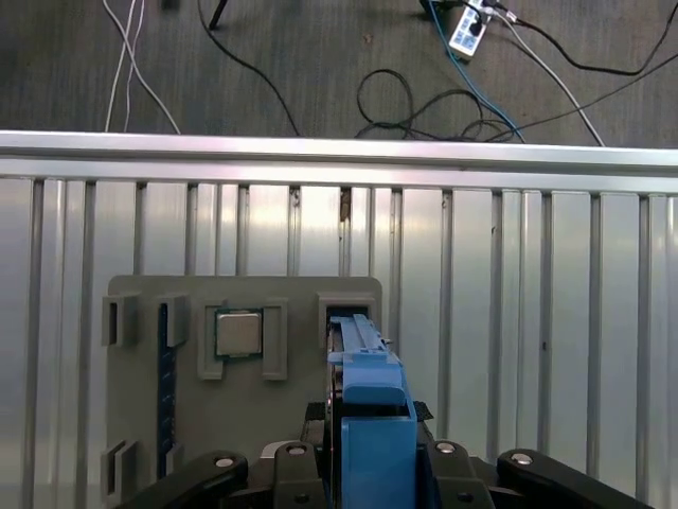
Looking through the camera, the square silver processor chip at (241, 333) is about 30.8 centimetres away.
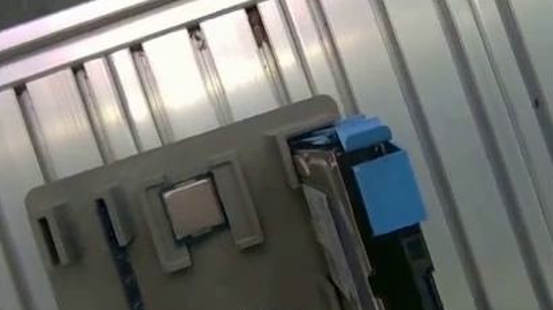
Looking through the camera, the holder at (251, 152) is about 33.7 centimetres away.
